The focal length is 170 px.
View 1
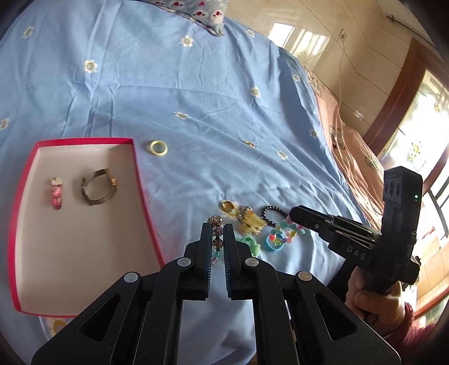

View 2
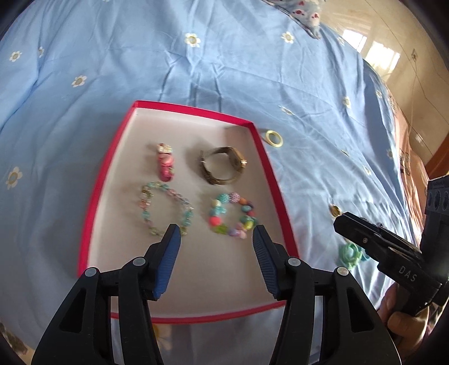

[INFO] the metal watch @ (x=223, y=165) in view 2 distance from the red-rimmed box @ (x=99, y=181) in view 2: 16.1 cm
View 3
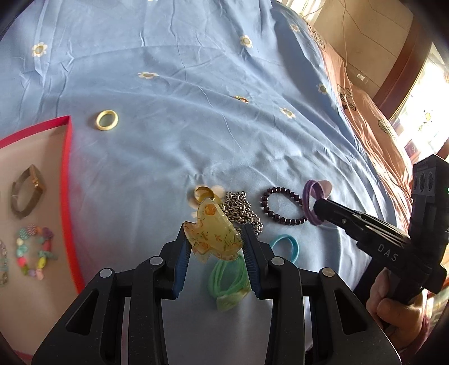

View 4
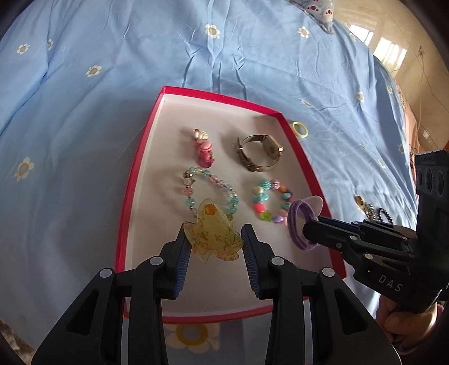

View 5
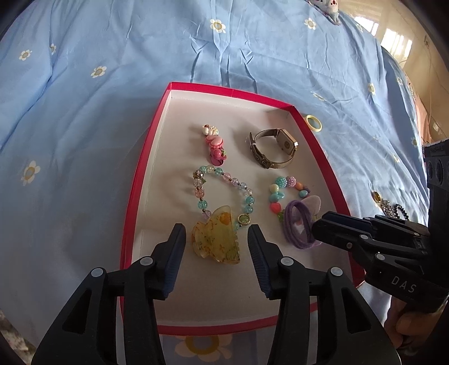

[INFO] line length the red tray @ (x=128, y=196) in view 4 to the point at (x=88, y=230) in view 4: 6.2 cm
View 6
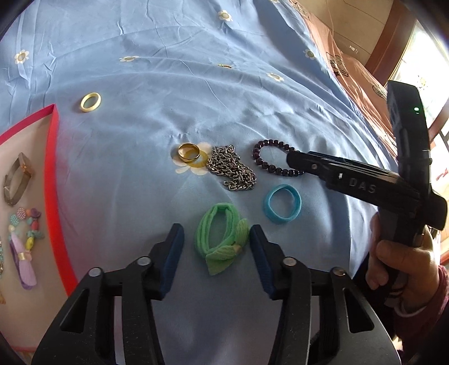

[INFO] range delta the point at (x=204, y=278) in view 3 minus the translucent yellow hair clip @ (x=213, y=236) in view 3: 2.4 cm
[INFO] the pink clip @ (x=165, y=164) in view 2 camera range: 20.1 cm
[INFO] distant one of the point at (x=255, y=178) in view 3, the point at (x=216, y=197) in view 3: The point at (x=255, y=178) in view 3
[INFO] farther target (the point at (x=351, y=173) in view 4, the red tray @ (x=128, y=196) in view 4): The point at (x=351, y=173) in view 4
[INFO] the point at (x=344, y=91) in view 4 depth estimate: 43.3 cm
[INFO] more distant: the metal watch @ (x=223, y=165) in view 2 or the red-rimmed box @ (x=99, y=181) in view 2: The metal watch
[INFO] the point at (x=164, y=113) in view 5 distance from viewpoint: 20.0 cm
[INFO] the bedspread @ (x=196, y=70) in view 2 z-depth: 38.3 cm
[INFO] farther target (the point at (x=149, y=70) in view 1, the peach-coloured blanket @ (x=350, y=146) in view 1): The peach-coloured blanket @ (x=350, y=146) in view 1
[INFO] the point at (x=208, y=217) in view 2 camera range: 19.1 cm
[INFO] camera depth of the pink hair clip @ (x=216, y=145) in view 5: 18.1 cm
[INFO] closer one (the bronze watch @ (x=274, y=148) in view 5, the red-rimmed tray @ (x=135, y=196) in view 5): The red-rimmed tray
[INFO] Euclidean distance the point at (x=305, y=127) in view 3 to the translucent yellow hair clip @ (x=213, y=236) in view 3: 36.8 cm
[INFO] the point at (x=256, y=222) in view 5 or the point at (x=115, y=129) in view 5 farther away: The point at (x=115, y=129) in view 5
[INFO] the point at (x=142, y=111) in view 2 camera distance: 24.6 cm
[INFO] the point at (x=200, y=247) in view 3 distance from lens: 10.4 cm
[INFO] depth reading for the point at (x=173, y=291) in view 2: 13.4 cm
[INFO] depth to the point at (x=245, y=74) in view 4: 38.8 cm
